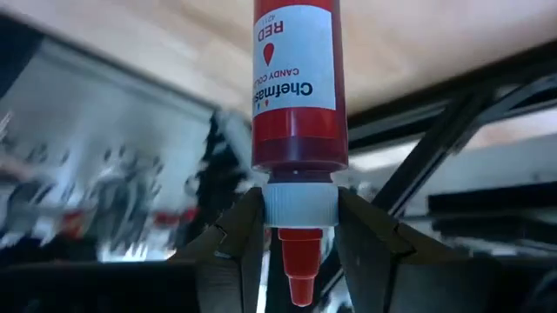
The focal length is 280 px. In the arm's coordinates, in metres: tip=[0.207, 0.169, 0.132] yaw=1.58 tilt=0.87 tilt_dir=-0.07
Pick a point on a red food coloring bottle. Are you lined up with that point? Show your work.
Red food coloring bottle: at (298, 96)
Where the gripper would land, going straight down: (305, 204)
Gap right in the picture: about -0.007 m
Gap up in the picture: about 0.024 m
Picture right, in the arm's axes = (cos(yaw), sin(yaw)) = (cos(1.58), sin(1.58)) = (-0.009, 1.000)
Picture up, in the arm's axes = (-sin(yaw), cos(yaw)) = (-1.000, -0.009)
Move = gap right * picture right + gap up * picture up = -0.007 * (-0.009, 1.000) + 0.024 * (-1.000, -0.009) = (-0.024, -0.007) m
New position = tip + move = (0.207, 0.169) + (-0.024, -0.007) = (0.183, 0.162) m
Distance to move = sqrt((-0.024)^2 + (-0.007)^2) = 0.025 m
Lined up (within 0.02 m)? 0.025 >= 0.02, so no
